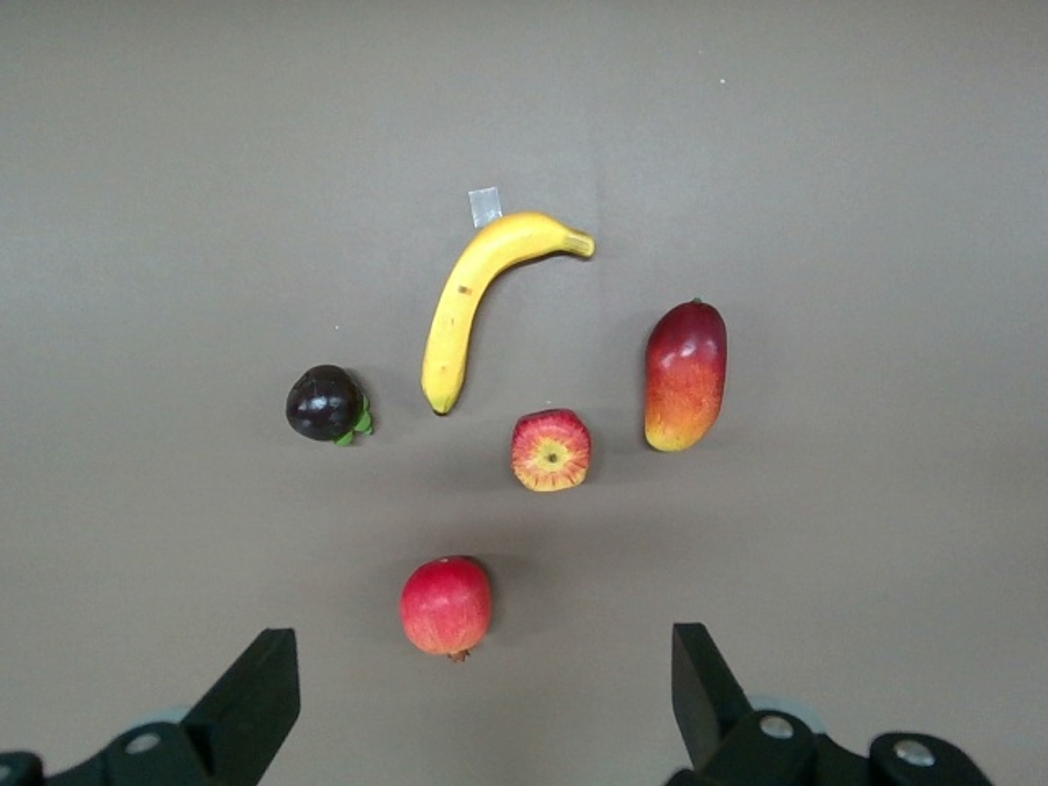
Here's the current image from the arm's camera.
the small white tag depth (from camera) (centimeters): 53
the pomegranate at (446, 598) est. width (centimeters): 7
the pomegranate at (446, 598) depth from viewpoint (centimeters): 51
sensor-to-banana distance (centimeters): 50
